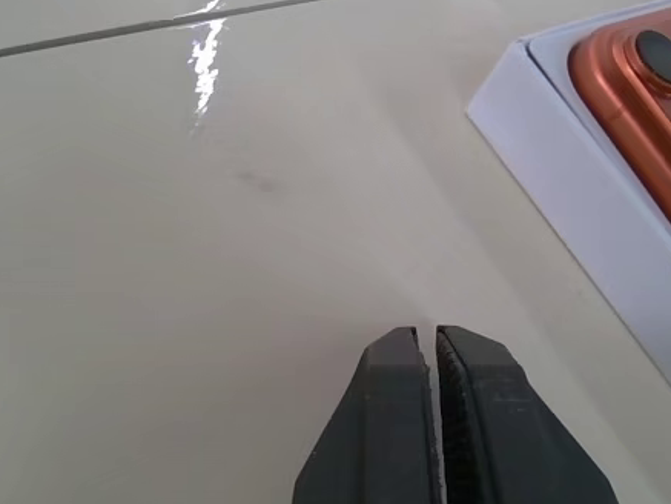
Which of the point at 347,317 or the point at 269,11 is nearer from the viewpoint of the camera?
the point at 347,317

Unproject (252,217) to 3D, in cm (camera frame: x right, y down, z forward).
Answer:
(-1.5, -0.6, 11.1)

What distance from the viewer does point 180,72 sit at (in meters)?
0.125

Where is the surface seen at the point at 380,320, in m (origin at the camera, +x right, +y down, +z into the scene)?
(0.008, 0.012, 0.106)

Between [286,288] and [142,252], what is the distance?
0.025m

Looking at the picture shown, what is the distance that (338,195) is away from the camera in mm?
119

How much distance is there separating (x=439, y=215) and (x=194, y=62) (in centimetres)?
5.9

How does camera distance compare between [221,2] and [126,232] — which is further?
[221,2]

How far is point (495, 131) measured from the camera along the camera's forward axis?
134mm

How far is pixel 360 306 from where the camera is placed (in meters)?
0.107

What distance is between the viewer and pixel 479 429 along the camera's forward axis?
0.213 feet

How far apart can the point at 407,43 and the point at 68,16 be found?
0.074 meters

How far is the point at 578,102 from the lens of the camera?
120 mm

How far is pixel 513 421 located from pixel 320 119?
8.1 centimetres

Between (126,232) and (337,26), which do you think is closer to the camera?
(126,232)

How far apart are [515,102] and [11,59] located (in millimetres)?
98

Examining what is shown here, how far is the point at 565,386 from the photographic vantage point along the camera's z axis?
0.367ft

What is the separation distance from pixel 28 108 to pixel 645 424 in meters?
0.130

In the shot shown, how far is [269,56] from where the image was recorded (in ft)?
0.437

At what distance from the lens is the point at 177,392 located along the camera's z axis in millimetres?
92

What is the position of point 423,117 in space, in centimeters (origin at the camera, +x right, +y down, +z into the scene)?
(2.0, -3.0, 13.6)
